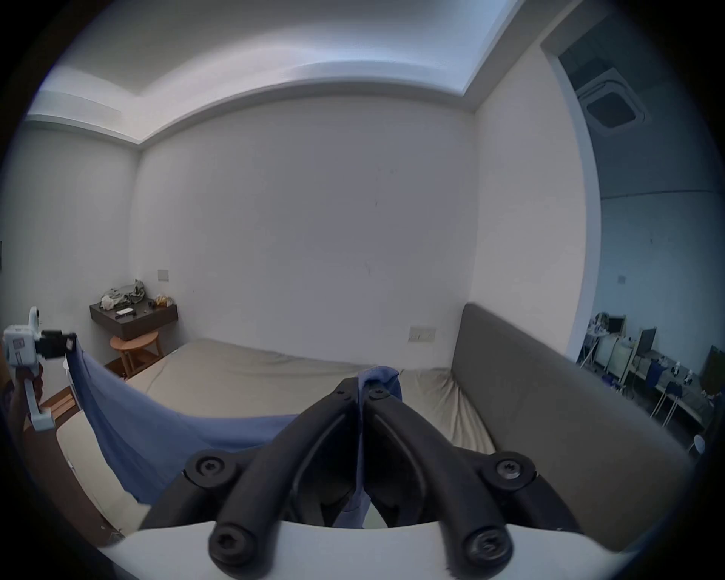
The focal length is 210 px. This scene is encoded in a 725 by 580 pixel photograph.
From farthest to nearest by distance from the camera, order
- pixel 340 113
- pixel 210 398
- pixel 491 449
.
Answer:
pixel 340 113, pixel 210 398, pixel 491 449

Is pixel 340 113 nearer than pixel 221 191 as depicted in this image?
Yes

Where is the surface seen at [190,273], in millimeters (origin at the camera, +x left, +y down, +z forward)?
(1377, -139, 1353)

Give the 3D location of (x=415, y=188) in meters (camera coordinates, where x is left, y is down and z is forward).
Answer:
(-0.325, -0.621, 1.193)

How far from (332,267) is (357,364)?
661mm

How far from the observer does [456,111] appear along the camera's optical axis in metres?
1.06

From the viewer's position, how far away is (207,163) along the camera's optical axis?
1201 millimetres

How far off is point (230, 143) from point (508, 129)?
184.9 cm

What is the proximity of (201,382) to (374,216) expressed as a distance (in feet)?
4.64

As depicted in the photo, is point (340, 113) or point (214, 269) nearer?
point (340, 113)

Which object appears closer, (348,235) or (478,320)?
(478,320)

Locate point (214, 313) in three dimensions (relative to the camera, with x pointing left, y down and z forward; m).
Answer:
(1.147, 0.181, 1.397)

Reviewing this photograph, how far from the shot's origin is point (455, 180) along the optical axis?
116.6cm

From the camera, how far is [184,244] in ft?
4.32

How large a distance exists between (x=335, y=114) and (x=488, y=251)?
1.32 m

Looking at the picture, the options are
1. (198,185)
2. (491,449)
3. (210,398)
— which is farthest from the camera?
(198,185)

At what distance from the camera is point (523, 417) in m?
0.54

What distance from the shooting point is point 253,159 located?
3.918 ft

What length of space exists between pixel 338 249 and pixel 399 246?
36.6 cm

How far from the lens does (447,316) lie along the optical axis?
4.323 ft

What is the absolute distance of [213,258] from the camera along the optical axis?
1326 mm

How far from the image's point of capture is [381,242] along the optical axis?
4.140 feet

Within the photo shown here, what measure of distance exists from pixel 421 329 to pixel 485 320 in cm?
44.8
